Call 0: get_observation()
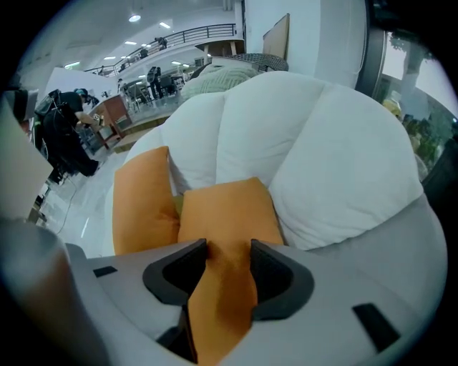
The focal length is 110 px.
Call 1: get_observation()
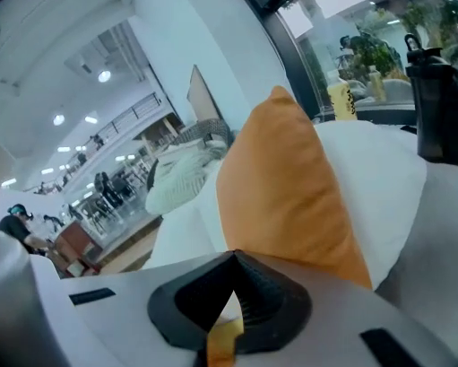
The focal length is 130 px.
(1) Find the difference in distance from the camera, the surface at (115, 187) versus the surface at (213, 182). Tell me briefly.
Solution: By about 336.2 cm.
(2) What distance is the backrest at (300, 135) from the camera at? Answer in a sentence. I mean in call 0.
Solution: I'd say 16.0 cm.
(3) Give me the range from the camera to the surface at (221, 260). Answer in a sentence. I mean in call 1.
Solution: It's about 9.0 cm away.
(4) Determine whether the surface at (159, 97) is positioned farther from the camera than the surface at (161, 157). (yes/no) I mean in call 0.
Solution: Yes
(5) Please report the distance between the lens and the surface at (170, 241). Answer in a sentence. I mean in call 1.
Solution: It's about 35.1 cm away.
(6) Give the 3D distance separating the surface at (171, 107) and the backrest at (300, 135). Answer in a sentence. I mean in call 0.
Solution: I'd say 189.8 cm.
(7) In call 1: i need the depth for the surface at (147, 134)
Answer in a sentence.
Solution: I'd estimate 153.5 cm.
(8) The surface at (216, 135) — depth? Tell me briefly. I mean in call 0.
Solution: Looks like 28.1 cm.
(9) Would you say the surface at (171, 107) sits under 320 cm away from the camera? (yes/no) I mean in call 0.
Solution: Yes
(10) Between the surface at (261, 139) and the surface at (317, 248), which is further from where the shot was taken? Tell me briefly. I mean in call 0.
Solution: Looks like the surface at (261, 139).
